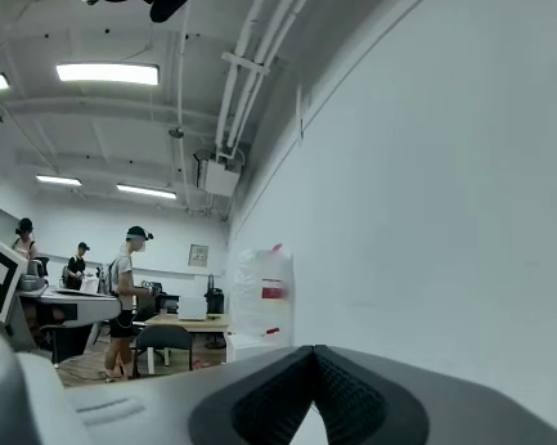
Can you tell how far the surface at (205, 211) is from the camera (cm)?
538.5 cm
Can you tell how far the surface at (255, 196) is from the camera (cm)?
251.6 cm
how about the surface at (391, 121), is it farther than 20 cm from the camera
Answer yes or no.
yes
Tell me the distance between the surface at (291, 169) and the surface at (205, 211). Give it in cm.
450.7 cm
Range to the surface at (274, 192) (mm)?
1700 mm
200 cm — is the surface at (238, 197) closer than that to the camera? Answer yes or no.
no
